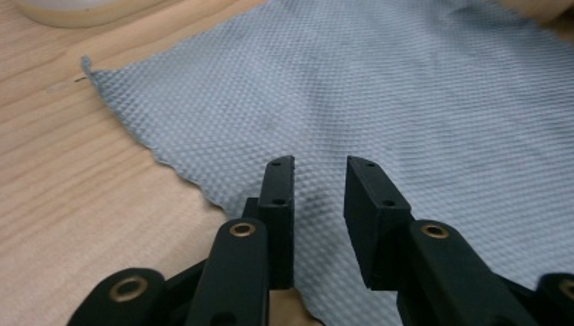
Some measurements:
the spot at pixel x=542, y=212 depth from viewpoint: 12.7 cm
the spot at pixel x=360, y=161 depth value: 9.6 cm
the spot at pixel x=360, y=161 distance from the spot at pixel x=353, y=258: 3.0 cm
the spot at pixel x=112, y=182/the spot at pixel x=353, y=258 farther from lens: The spot at pixel x=112, y=182
the spot at pixel x=342, y=301 camera range: 8.8 cm
camera range to the spot at pixel x=239, y=246: 6.4 cm
camera range to the spot at pixel x=418, y=160: 13.9 cm
the spot at pixel x=542, y=212 ↔ the spot at pixel x=418, y=160 distance: 5.4 cm
